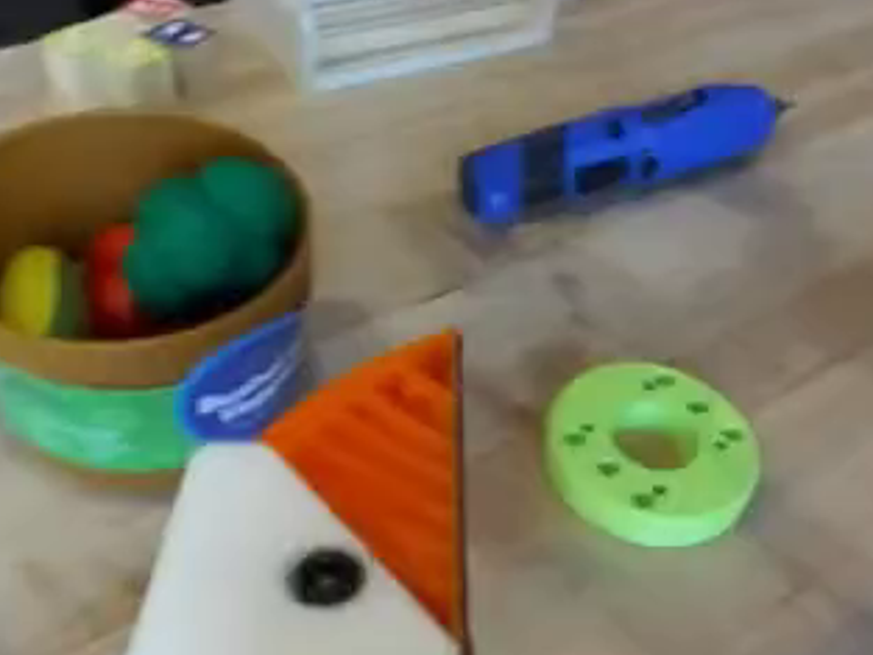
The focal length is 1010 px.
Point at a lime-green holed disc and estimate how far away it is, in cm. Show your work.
Location: (665, 500)
Edges: (548, 454), (757, 454)
Size in the image = 757 - 548 = 209 px
Physical size ≈ 8.9 cm
Depth = focal length × physical size / size in the image = 1010 × 8.9 / 209 = 43.0 cm
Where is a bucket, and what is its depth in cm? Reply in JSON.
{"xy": [112, 405], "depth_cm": 34.5}
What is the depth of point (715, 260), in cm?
54.2
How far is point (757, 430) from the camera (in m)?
0.458
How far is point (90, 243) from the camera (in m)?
0.432
